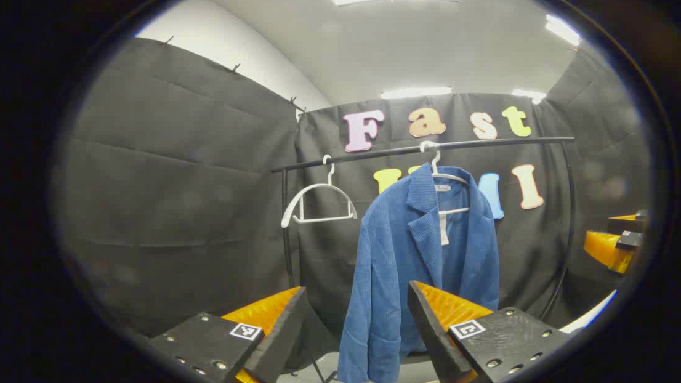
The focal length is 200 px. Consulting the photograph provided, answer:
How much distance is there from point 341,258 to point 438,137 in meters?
0.99

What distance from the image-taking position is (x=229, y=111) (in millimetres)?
909

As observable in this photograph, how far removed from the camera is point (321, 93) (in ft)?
9.25

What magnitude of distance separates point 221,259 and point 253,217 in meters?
0.30

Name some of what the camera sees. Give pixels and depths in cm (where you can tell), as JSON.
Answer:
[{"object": "blue jacket", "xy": [420, 258], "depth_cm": 36.0}, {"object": "empty white hanger", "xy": [319, 200]}]

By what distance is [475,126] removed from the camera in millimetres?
941

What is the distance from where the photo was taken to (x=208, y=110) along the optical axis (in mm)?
777

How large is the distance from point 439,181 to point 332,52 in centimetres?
255.8

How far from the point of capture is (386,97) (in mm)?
1273

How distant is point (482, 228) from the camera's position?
39.2cm

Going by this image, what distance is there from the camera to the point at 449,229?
0.45m

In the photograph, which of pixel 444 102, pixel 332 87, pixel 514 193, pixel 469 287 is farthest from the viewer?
pixel 332 87

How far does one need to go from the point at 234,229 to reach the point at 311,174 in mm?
620

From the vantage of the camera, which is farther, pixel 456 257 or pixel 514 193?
pixel 514 193

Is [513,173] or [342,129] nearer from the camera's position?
[513,173]

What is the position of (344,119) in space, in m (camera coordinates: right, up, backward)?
(0.022, 0.590, -1.342)

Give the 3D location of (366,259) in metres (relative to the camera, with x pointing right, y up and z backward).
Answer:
(0.045, -0.140, -0.333)

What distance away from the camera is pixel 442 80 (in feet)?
6.49
